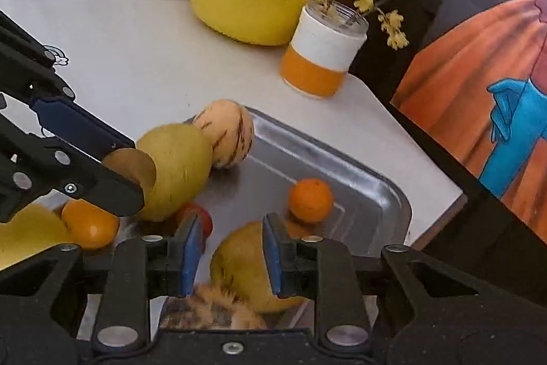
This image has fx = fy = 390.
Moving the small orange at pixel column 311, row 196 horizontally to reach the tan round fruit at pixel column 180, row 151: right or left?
left
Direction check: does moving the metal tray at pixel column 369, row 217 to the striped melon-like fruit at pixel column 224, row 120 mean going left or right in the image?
left
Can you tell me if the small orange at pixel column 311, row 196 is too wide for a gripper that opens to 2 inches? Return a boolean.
false
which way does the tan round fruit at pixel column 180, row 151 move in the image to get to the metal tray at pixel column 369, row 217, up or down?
down
